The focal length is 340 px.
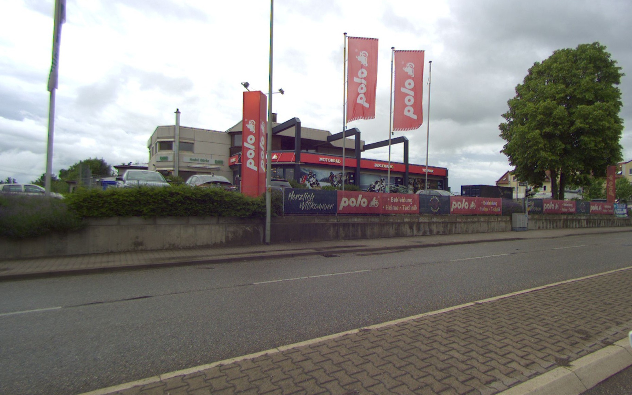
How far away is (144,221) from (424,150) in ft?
46.5

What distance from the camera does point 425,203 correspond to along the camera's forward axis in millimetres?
17367

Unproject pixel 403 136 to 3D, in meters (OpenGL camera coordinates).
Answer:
(10.29, 6.88, -39.36)

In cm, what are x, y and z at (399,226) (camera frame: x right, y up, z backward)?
(402, -132, -1618)

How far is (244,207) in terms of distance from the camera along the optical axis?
1214 cm

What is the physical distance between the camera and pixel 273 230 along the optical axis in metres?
12.8

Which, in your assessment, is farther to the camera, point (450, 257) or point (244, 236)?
point (244, 236)

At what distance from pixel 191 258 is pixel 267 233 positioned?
2.70m

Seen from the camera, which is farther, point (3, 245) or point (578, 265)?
point (3, 245)

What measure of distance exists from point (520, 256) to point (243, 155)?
33.1 feet

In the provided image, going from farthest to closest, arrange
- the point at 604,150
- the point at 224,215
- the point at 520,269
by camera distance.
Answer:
the point at 604,150 > the point at 224,215 > the point at 520,269

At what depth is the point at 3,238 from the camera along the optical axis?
8810 mm

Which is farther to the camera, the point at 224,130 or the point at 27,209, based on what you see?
the point at 224,130

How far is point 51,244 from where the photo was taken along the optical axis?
368 inches

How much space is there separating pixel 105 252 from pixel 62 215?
145cm

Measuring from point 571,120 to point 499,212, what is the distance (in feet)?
61.4

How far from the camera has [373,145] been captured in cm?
4401

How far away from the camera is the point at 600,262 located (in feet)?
28.5

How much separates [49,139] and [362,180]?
2945 cm

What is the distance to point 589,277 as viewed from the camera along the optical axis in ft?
20.4

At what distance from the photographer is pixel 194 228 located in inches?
443

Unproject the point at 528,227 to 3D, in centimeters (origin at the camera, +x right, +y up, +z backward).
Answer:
(1365, -187, -2157)

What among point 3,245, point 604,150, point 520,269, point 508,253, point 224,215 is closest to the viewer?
point 520,269
